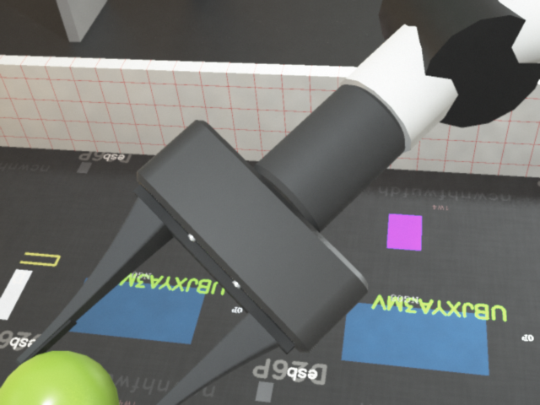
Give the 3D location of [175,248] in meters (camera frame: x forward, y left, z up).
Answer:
(0.837, 0.115, -0.055)

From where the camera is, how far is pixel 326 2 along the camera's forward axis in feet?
8.615

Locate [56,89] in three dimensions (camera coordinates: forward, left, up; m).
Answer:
(0.908, 0.280, 0.148)

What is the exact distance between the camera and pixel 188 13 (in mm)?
2644

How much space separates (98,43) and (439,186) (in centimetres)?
194.8

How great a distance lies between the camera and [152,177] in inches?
14.39

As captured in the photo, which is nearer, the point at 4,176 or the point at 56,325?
the point at 56,325

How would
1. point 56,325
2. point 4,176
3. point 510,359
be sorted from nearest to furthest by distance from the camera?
1. point 56,325
2. point 510,359
3. point 4,176

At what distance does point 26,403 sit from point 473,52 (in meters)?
0.283

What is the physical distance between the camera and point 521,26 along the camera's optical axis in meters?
0.359

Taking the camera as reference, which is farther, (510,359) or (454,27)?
(510,359)

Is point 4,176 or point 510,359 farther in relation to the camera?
point 4,176

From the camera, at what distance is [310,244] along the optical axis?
35.5 cm

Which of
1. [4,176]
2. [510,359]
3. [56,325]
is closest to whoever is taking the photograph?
[56,325]

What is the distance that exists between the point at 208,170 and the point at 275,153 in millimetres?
37

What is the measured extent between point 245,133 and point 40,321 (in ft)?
1.122

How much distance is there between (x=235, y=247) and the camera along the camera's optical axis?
35.5 cm

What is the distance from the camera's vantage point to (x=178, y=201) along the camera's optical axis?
0.362m

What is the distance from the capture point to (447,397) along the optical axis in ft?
2.208

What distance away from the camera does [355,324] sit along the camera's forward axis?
741 mm

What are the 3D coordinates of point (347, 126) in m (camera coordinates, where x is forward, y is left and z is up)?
(0.363, -0.040, 0.040)

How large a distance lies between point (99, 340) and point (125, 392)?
0.074 metres

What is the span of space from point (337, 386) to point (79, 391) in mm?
407
